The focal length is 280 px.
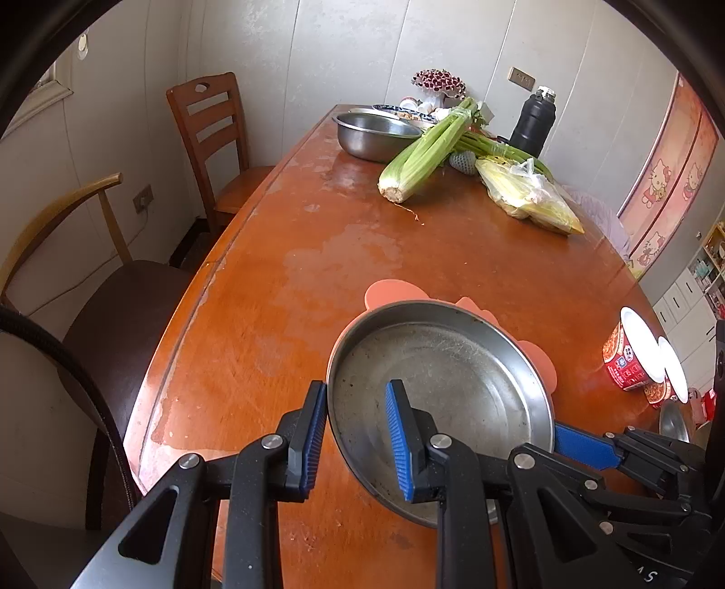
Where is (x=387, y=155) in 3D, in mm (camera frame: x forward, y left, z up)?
(406, -46, 269)

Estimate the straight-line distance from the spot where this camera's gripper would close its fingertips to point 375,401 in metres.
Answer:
0.018

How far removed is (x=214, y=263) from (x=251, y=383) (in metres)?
0.128

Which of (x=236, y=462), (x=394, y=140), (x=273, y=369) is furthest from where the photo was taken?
(x=394, y=140)

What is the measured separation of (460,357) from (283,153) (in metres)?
1.198

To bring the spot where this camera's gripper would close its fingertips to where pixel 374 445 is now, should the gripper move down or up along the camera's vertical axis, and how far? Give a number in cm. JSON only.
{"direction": "down", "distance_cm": 2.9}

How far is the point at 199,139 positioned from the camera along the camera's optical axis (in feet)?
2.355

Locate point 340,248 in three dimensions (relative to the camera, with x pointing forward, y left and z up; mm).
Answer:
(268, 19, 68)

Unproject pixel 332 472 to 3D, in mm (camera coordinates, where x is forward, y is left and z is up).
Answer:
(145, 16, -91)

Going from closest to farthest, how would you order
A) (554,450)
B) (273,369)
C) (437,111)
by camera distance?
(554,450), (273,369), (437,111)

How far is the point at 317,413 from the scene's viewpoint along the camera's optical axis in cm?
9.7

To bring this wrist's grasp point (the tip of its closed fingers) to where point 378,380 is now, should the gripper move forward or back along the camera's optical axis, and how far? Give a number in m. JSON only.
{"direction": "forward", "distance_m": 0.019}

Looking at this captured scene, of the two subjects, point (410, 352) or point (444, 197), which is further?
point (444, 197)

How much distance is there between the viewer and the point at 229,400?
0.526 feet

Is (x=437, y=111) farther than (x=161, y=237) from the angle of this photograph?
No

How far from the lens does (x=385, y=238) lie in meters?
0.289

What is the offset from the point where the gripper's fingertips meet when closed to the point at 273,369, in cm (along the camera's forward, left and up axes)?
(4.9, 5.8, -0.1)

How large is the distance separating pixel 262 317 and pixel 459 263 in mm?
209

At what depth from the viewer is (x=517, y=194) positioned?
36.7 centimetres

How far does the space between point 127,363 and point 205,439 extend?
48.0cm

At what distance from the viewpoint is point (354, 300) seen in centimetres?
22.8

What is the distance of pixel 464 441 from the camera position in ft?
0.450

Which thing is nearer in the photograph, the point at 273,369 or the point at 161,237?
the point at 273,369

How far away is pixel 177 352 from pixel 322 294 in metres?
0.125

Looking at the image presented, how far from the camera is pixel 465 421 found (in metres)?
0.146

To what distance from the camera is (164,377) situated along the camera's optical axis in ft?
0.519

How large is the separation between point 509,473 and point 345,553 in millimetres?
113
